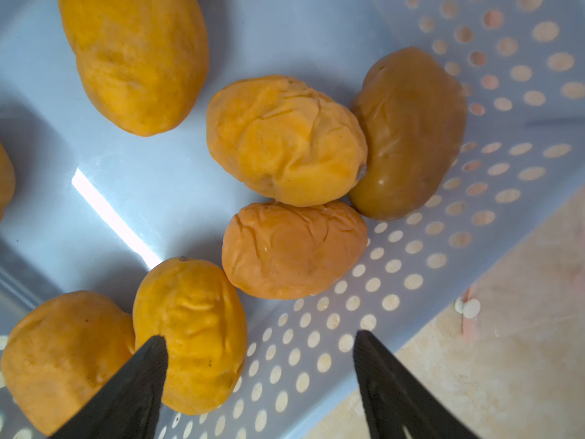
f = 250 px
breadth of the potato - 6 centimeters
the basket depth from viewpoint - 13 centimeters
